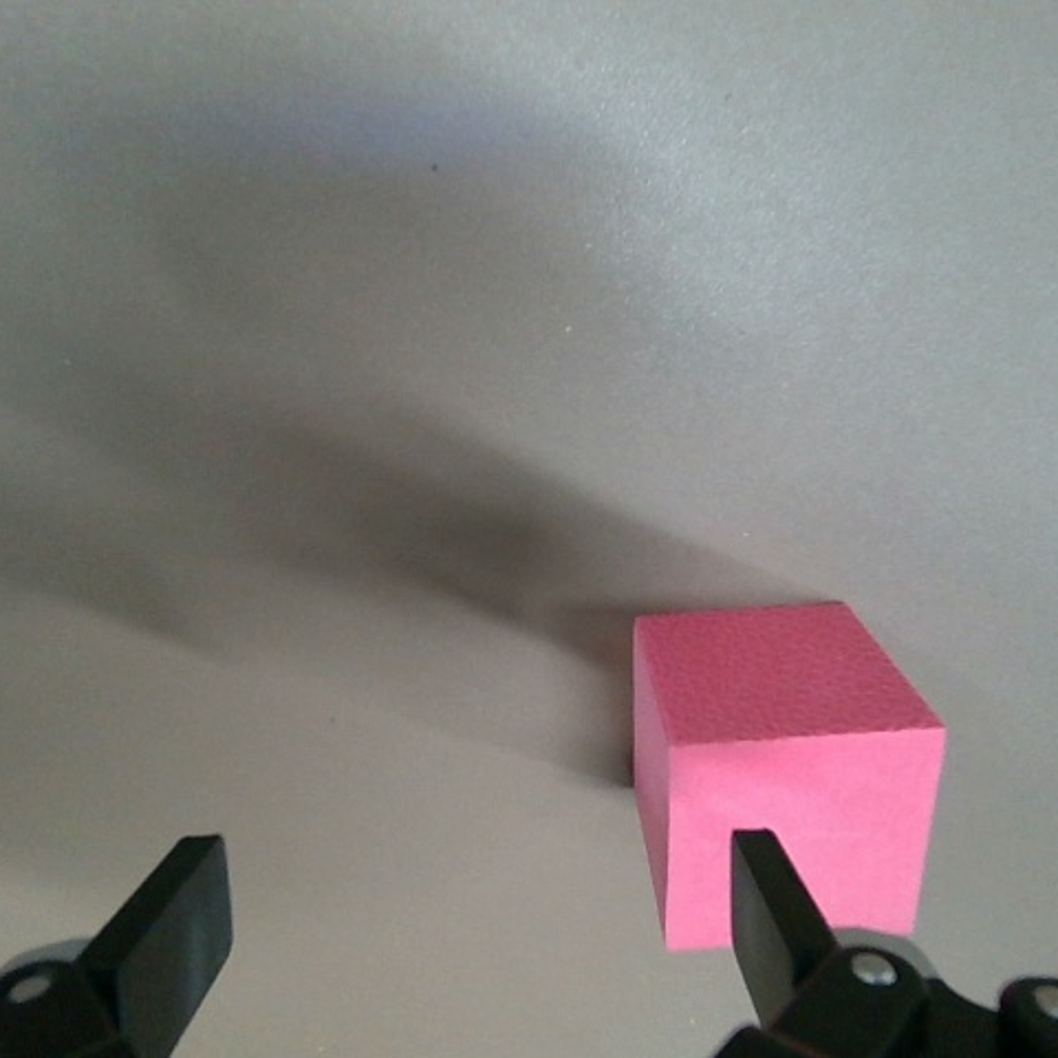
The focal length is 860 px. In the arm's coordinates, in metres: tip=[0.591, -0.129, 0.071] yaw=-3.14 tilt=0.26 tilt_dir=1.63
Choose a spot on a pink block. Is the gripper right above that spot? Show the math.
Pink block: at (781, 721)
Spot straight below the gripper: (492, 641)
Offset right in the image ~ 0.064 m
Offset up in the image ~ 0.010 m (measured in the arm's xy plane; from this camera angle, the point appears below the landing spot)
Image right, in the arm's axes = (cos(yaw), sin(yaw)) = (cos(-3.14), sin(-3.14)) = (-1.000, -0.002)
Image up, in the arm's axes = (-sin(yaw), cos(yaw)) = (0.002, -1.000)
Move = offset right * image right + offset up * image up = 0.064 * (-1.000, -0.002) + 0.010 * (0.002, -1.000) = (-0.064, -0.010) m
Goal = tip + move = (0.591, -0.129) + (-0.064, -0.010) = (0.527, -0.139) m
Distance to move = sqrt((-0.064)**2 + (-0.010)**2) = 0.065 m
Lined up (within 0.02 m)? 0.065 >= 0.02, so no
